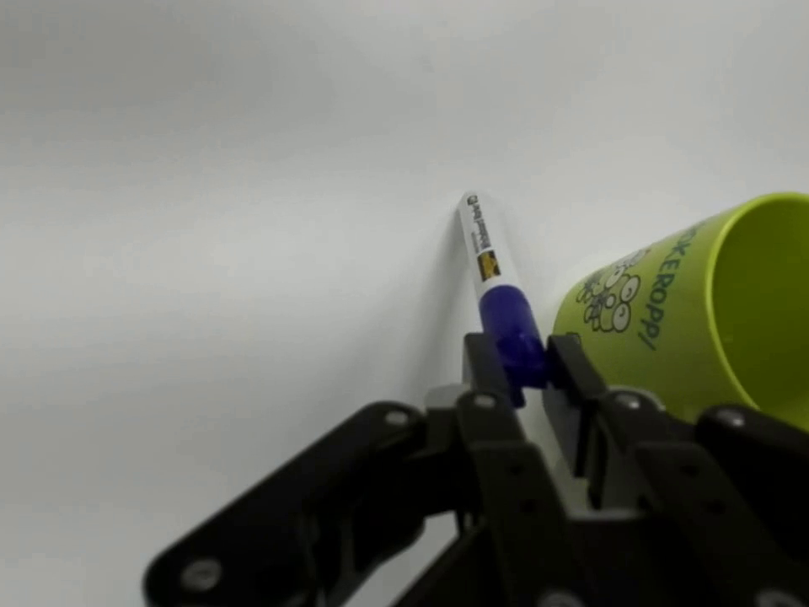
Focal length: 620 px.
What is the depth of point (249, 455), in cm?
23.3
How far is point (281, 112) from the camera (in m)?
0.262
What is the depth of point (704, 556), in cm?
7.8
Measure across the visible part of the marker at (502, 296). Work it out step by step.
Physical span ≈ 1.5 cm
Edge pixels: (478, 304), (521, 290)
Span in the image = sqrt((521 - 478)^2 + (304 - 290)^2) = 45 px
